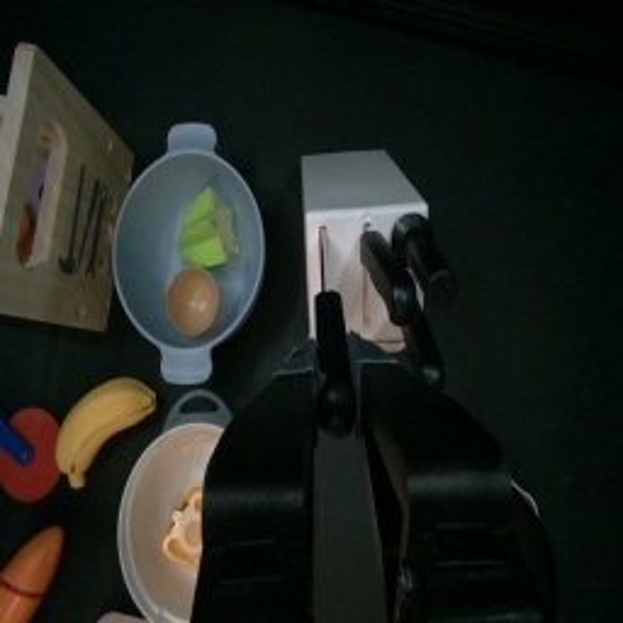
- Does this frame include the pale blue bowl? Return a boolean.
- True
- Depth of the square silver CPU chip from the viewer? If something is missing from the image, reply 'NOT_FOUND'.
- NOT_FOUND
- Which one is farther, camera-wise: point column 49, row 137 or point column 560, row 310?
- Point column 560, row 310.
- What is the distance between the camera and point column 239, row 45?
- 14.4 in.
